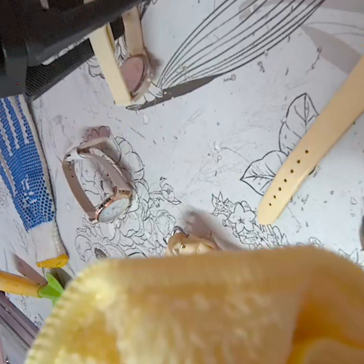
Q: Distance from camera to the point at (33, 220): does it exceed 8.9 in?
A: yes
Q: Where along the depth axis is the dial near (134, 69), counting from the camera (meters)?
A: The dial near (134, 69) sits about 0.278 m away.
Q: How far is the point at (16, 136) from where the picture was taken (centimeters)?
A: It's roughly 45.9 cm from the lens.
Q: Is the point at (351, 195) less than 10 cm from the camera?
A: no
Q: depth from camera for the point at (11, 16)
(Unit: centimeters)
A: Close to 17.7 cm.
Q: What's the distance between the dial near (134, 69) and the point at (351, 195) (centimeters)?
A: The distance is about 17.1 cm.
